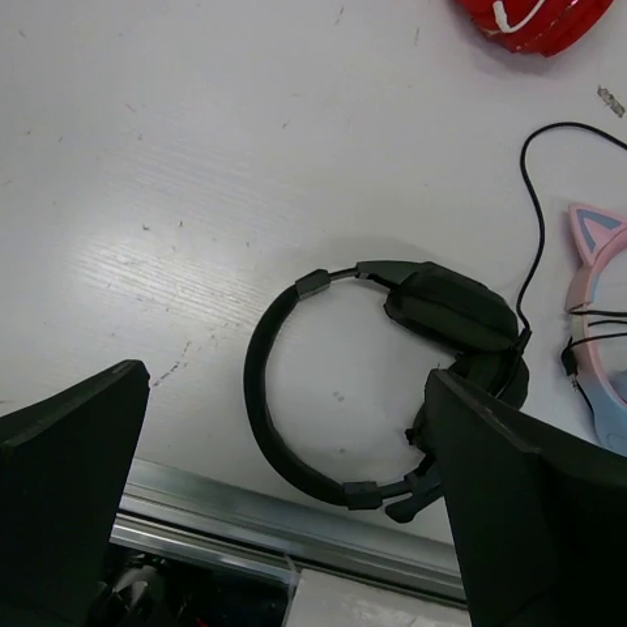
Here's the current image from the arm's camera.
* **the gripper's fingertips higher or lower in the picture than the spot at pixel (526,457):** higher
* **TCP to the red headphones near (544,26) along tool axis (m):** 0.31
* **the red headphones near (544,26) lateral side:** right
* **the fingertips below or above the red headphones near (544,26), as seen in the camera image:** below
